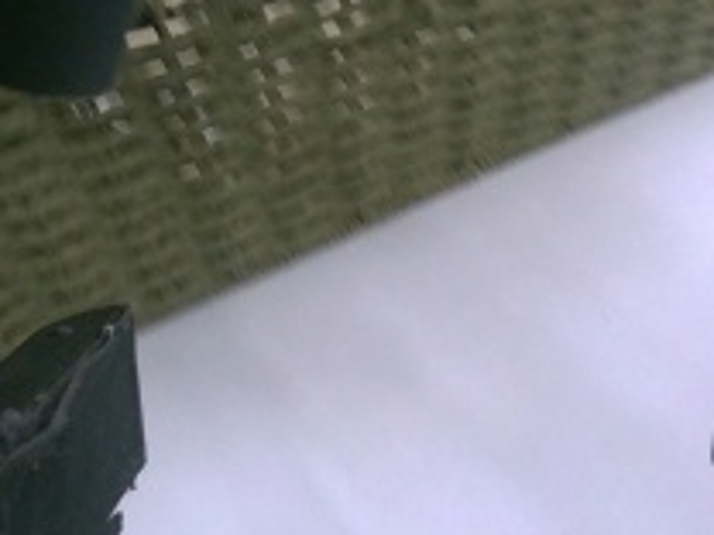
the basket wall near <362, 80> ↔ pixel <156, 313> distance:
10.9 centimetres.
